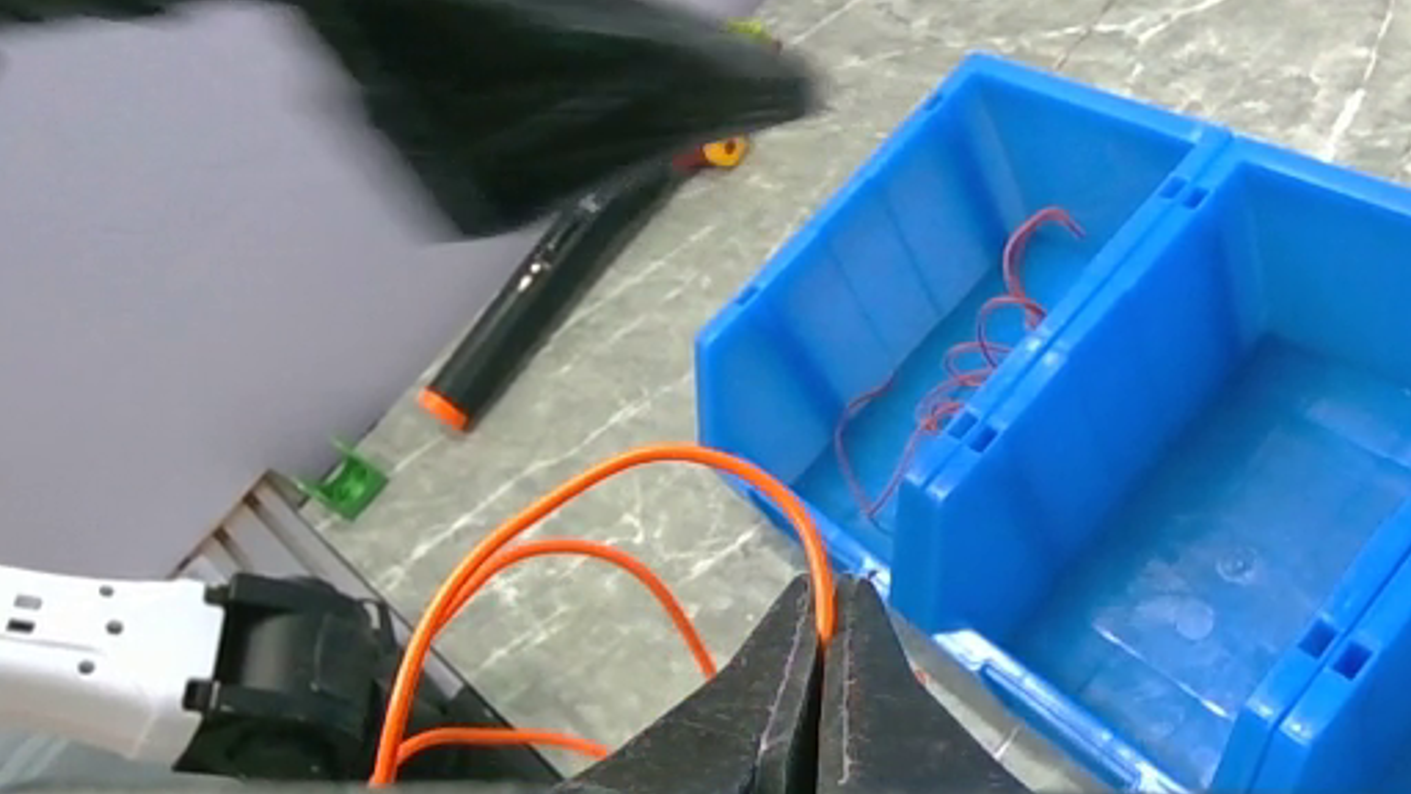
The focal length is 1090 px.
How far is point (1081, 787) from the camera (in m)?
0.444
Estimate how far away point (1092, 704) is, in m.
0.459
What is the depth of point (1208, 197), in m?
0.435
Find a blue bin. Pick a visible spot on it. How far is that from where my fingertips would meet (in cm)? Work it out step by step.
Where the fingertips would meet: pixel (831, 603), depth ≈ 14.9 cm
Blue bin: pixel (1164, 516), depth ≈ 49.0 cm
Forward = object depth - fingertip depth = 49.0 - 14.9 = 34.1 cm
Right of the fingertips ≈ 13.8 cm
Down from the fingertips ≈ 0.3 cm
Distance = √(forward² + right² + down²) = √(34.1² + 13.8² + 0.3²) = 36.8 cm
